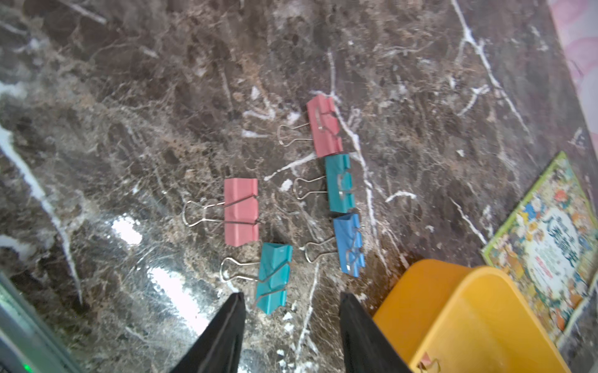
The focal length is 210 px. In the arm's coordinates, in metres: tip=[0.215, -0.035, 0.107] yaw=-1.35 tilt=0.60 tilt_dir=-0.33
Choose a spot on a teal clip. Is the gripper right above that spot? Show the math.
Teal clip: at (277, 254)
Where the gripper would land: (255, 250)
Gap right in the picture: about 0.015 m
Gap up in the picture: about 0.000 m
Picture right, in the arm's axes = (cos(yaw), sin(yaw)) = (cos(-1.35), sin(-1.35)) = (0.219, -0.976)
Picture up, in the arm's axes = (-sin(yaw), cos(yaw)) = (0.976, 0.219)
Move = gap right * picture right + gap up * picture up = 0.015 * (0.219, -0.976) + 0.000 * (0.976, 0.219) = (0.003, -0.015) m
Target = tip + move = (0.215, -0.035) + (0.003, -0.015) = (0.218, -0.050) m
Length of the move = sqrt(0.003^2 + (-0.015)^2) = 0.015 m
Lined up (within 0.02 m)? 0.015 < 0.02, so yes
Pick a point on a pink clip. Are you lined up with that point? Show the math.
Pink clip: at (320, 106)
Where the gripper would land: (255, 250)
Gap right in the picture: about 0.053 m
Gap up in the picture: about 0.119 m
Picture right, in the arm's axes = (cos(yaw), sin(yaw)) = (cos(-1.35), sin(-1.35)) = (0.219, -0.976)
Picture up, in the arm's axes = (-sin(yaw), cos(yaw)) = (0.976, 0.219)
Move = gap right * picture right + gap up * picture up = 0.053 * (0.219, -0.976) + 0.119 * (0.976, 0.219) = (0.128, -0.026) m
Target = tip + move = (0.215, -0.035) + (0.128, -0.026) = (0.343, -0.061) m
Length of the move = sqrt(0.128^2 + (-0.026)^2) = 0.131 m
Lined up (within 0.02 m)? 0.131 >= 0.02, so no
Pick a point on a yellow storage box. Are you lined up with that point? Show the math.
Yellow storage box: at (489, 324)
Where the gripper would land: (255, 250)
Gap right in the picture: about 0.279 m
Gap up in the picture: about -0.101 m
Picture right, in the arm's axes = (cos(yaw), sin(yaw)) = (cos(-1.35), sin(-1.35)) = (0.219, -0.976)
Picture up, in the arm's axes = (-sin(yaw), cos(yaw)) = (0.976, 0.219)
Move = gap right * picture right + gap up * picture up = 0.279 * (0.219, -0.976) + (-0.101) * (0.976, 0.219) = (-0.037, -0.294) m
Target = tip + move = (0.215, -0.035) + (-0.037, -0.294) = (0.178, -0.329) m
Length of the move = sqrt((-0.037)^2 + (-0.294)^2) = 0.296 m
Lined up (within 0.02 m)? 0.296 >= 0.02, so no
